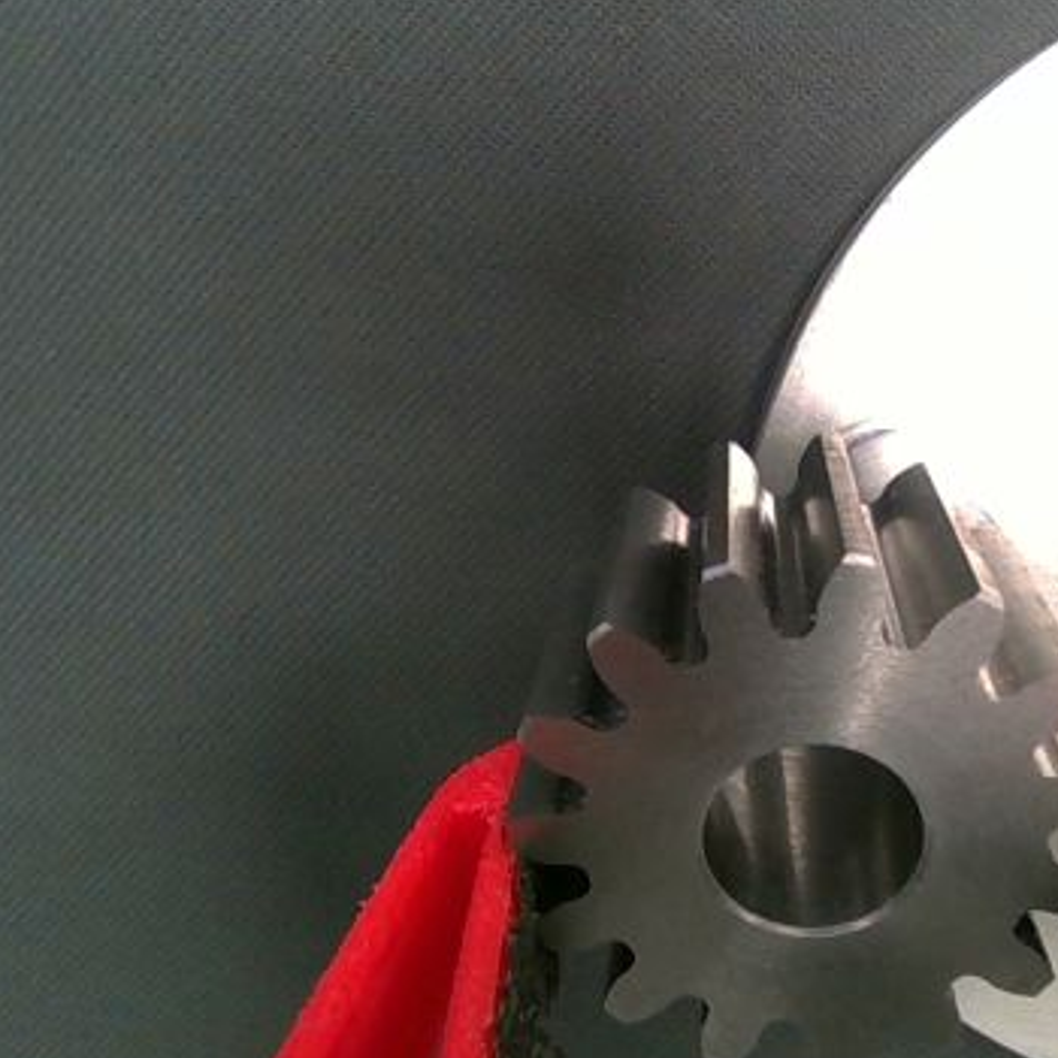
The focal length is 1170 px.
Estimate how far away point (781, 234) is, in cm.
12.3
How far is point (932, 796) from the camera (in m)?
0.076
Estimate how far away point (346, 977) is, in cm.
6.8
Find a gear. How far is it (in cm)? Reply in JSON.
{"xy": [914, 742], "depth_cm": 7.5}
